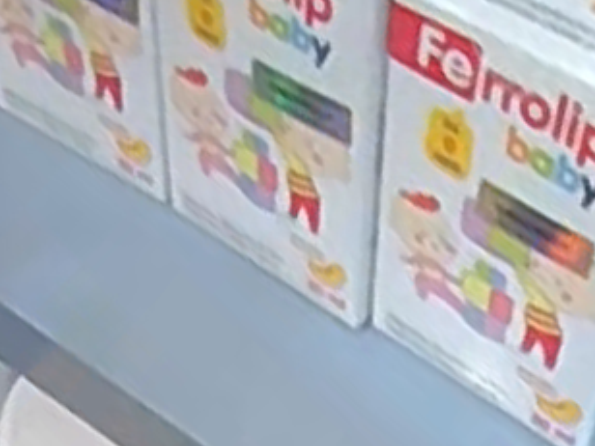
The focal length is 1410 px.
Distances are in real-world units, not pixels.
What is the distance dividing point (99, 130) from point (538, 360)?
119 millimetres

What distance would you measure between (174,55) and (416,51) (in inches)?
2.59

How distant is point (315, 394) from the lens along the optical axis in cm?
30.7

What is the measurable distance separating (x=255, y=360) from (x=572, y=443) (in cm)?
7.7

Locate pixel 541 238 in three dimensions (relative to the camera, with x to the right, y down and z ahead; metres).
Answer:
(0.044, 0.003, 0.253)

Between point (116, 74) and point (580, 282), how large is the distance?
0.382 feet

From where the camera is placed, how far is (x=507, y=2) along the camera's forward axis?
23.7 centimetres

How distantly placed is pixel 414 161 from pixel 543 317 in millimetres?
38

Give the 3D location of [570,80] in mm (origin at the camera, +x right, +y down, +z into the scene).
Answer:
(45, -23, 229)

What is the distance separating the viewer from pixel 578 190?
0.24 m

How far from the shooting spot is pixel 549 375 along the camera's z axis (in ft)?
0.90

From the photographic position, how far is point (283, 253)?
307mm

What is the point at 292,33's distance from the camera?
263 mm

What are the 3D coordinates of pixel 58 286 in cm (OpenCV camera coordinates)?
(-5.6, 1.5, 33.7)

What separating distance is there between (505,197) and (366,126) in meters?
0.03

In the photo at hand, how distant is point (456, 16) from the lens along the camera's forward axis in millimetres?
240

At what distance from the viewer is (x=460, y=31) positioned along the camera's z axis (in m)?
0.24

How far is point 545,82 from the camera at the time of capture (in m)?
0.23

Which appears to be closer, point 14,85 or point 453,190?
point 453,190
